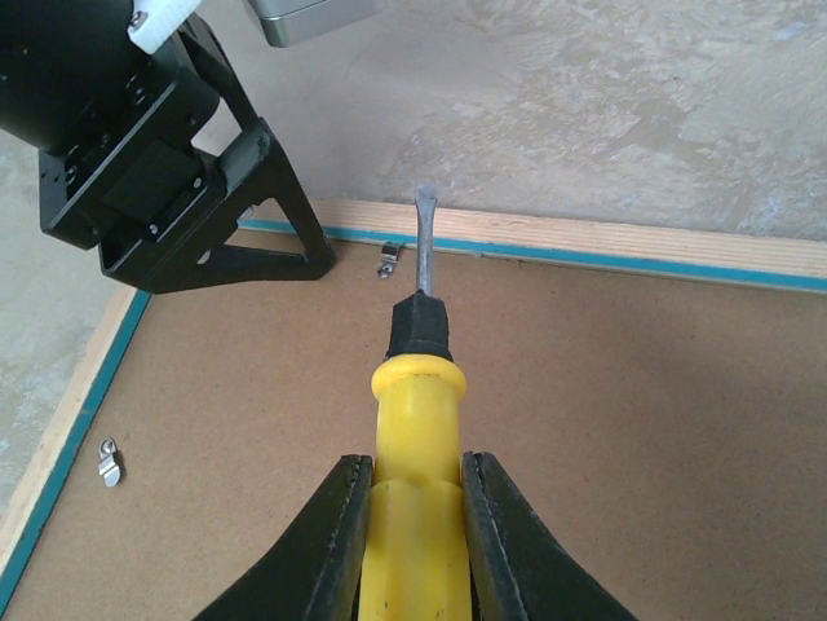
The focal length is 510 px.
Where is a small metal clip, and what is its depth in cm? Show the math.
Pixel: (107, 468)
Opposite edges: (109, 437), (109, 487)
Span in the image = 487 - 437 = 50 px
Physical span ≈ 2.1 cm
Depth = focal length × physical span / span in the image = 510 × 2.1 / 50 = 21.4 cm
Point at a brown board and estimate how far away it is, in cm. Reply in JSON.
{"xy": [650, 408], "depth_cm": 17.9}
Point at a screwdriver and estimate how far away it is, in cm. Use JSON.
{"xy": [415, 563], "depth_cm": 7.7}
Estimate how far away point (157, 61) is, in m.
0.145
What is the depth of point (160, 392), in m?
0.223
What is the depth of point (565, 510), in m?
0.170
